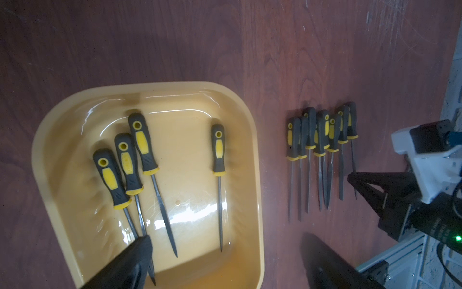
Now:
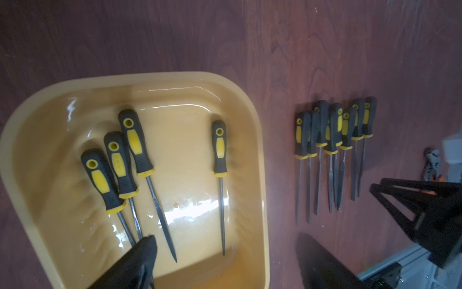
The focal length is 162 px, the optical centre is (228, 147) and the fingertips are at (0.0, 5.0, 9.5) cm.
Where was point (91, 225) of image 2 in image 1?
[98, 221]
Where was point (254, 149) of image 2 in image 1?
[250, 150]
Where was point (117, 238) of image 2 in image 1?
[122, 233]
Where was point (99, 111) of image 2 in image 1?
[111, 114]
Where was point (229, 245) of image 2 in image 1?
[226, 241]
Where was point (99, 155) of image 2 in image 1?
[110, 154]
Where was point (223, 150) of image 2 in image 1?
[222, 151]
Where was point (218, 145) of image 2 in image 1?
[217, 147]
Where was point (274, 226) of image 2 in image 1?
[269, 223]
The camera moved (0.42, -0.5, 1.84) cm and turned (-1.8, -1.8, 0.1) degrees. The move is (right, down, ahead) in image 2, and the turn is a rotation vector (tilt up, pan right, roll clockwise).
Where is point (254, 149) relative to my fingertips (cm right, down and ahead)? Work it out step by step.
Match in image 1: (250, 150)
Lens distortion: small
Without the rotation = (250, 150) rotated by (1.8, 1.8, -0.1) degrees = (255, 145)
Disparity in y = 145 - 149 = -4 px, too small to triangulate
Estimated depth: about 14.5 cm
Right of the camera = (x - centre x) * depth / focal length = (254 - 228) * 14.5 / 162 = 2.3 cm
Down from the camera = (y - centre y) * depth / focal length = (149 - 147) * 14.5 / 162 = 0.2 cm
Offset = (right, down, depth) - fingertips = (2.3, 0.2, 14.5) - (0.0, 5.0, 9.5) = (2.3, -4.8, 5.0) cm
Between the fingers? no
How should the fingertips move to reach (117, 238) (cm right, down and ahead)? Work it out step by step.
Match in image 1: (122, 233)
Lens distortion: small
Without the rotation = (122, 233) rotated by (1.8, 1.8, -0.1) degrees = (131, 225)
Disparity in x = 131 - 117 = 14 px
Pixels from centre = 131 - 228 = -97 px
Depth = (focal length * move right - pixels from centre * move ahead) / disparity = (162 * 0.42 - (-97) * 1.84) / 14 = (68.04 - (-178.48)) / 14 = 246.52 / 14 = 17.6 cm
Right of the camera: about -12.1 cm
Down from the camera: about 9.2 cm
Offset = (right, down, depth) - fingertips = (-12.1, 9.2, 17.6) - (0.0, 5.0, 9.5) = (-12.1, 4.2, 8.1) cm
Between the fingers? no
